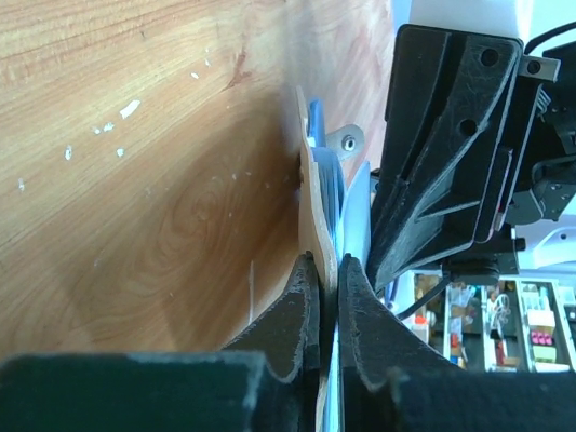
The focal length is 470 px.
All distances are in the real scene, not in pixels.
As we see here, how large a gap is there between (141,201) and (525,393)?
12.6 cm

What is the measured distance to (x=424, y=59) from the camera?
207 mm

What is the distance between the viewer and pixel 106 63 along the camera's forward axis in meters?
0.127

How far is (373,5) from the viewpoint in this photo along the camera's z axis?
0.491 meters

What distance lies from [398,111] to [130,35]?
12.1 cm

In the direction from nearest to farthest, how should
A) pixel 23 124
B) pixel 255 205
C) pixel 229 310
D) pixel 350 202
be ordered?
pixel 23 124 < pixel 350 202 < pixel 229 310 < pixel 255 205

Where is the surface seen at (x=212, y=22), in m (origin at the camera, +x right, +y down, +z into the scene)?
(-0.028, -0.073, 0.178)

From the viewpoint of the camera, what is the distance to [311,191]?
13.9 cm

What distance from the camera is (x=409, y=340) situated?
0.082 m

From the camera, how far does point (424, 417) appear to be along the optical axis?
0.109 ft

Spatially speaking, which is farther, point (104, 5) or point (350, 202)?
point (350, 202)

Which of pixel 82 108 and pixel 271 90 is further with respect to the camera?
pixel 271 90

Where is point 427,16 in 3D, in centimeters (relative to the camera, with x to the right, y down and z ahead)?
(6.5, -9.3, 21.0)

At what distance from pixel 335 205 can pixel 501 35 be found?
0.408 feet

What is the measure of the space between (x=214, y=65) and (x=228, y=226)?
0.063 meters

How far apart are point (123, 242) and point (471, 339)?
476.0 centimetres

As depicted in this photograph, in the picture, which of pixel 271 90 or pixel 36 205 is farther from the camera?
pixel 271 90

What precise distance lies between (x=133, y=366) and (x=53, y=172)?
9.1 centimetres

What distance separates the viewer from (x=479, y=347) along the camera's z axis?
4297 mm

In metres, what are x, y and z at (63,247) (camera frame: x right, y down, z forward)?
(-0.053, 0.007, 0.116)

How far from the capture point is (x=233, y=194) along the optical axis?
0.197 m

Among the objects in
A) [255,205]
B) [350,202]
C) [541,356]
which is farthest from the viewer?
[541,356]

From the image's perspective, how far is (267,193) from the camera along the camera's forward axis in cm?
23.0
